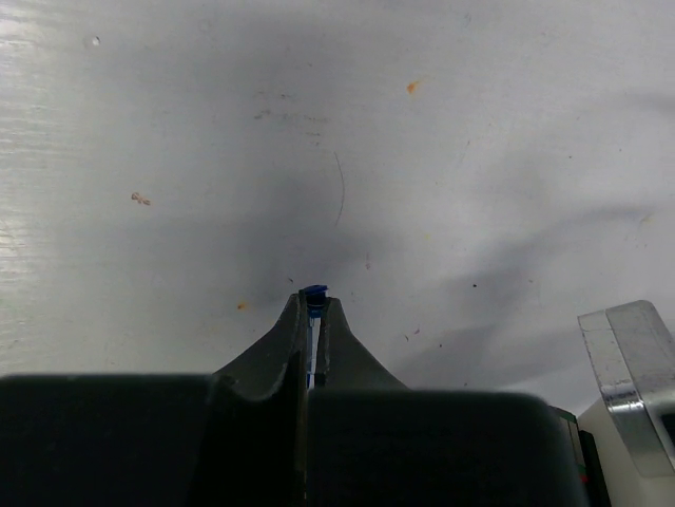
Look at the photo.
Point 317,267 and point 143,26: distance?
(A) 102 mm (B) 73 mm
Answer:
A
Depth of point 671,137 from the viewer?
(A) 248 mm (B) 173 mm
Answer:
A
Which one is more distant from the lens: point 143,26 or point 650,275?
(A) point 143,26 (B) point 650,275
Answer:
B
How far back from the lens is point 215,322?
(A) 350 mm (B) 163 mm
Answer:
B
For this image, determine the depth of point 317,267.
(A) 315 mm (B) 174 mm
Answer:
B
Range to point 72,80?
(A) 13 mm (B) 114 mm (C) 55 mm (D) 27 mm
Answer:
B
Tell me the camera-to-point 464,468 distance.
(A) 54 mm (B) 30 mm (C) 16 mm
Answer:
B
